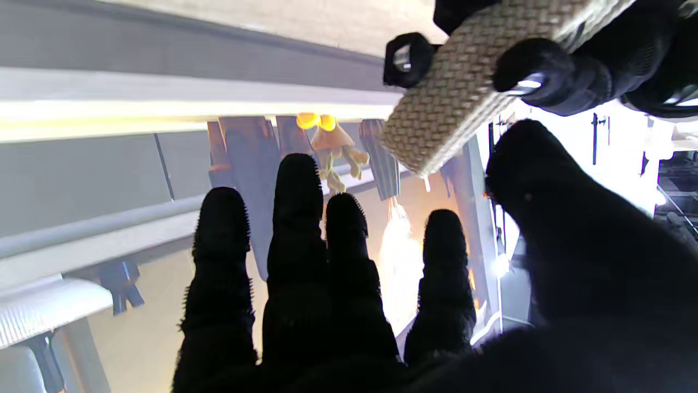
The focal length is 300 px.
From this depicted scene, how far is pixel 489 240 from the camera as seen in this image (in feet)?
3.82

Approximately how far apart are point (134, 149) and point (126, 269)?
136 millimetres

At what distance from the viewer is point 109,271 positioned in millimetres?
314

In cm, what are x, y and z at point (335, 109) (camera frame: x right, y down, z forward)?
(-2.7, -17.0, 58.6)

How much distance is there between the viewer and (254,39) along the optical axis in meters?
0.47

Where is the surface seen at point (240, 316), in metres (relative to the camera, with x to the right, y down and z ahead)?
(-0.037, 0.041, 0.102)

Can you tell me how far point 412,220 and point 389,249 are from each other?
0.12 meters

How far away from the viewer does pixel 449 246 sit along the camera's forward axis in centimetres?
13.1

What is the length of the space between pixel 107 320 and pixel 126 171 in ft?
0.53

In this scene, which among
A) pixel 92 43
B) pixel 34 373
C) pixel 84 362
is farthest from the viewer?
pixel 92 43

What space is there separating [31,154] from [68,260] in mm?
108

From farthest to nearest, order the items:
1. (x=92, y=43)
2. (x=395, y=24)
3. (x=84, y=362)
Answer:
(x=395, y=24) > (x=92, y=43) > (x=84, y=362)

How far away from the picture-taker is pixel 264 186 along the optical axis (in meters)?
0.46

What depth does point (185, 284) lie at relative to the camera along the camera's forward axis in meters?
0.37

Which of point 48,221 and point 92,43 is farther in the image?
point 92,43

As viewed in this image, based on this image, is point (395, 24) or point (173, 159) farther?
point (395, 24)

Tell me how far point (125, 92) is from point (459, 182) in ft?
2.99

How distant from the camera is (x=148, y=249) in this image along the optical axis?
13.45 inches

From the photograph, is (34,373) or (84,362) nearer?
(34,373)

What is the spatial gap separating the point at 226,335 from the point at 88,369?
0.33m

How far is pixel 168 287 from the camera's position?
353mm

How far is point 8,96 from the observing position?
0.899 ft

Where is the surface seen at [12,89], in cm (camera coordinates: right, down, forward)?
(-32.1, -10.2, 27.6)
